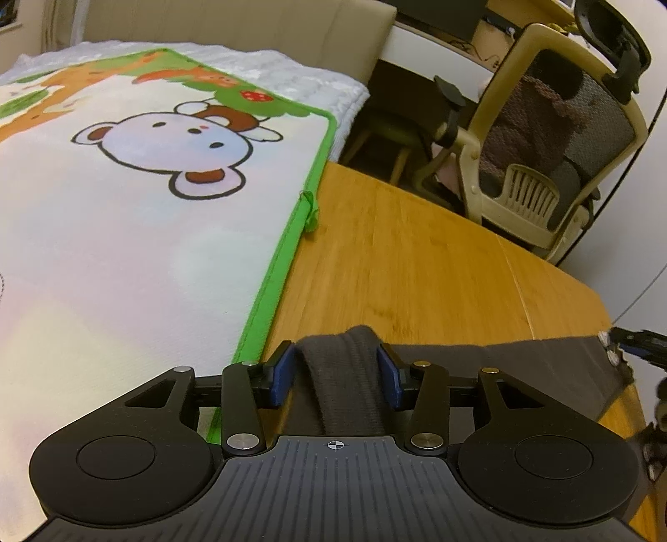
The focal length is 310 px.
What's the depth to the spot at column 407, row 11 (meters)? 1.058
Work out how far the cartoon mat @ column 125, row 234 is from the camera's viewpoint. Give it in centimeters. 19.7
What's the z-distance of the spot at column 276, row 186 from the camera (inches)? 11.5
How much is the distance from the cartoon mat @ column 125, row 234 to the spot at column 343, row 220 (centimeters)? 20.0
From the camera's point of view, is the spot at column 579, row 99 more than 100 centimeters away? No.
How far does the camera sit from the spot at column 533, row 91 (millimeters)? 535
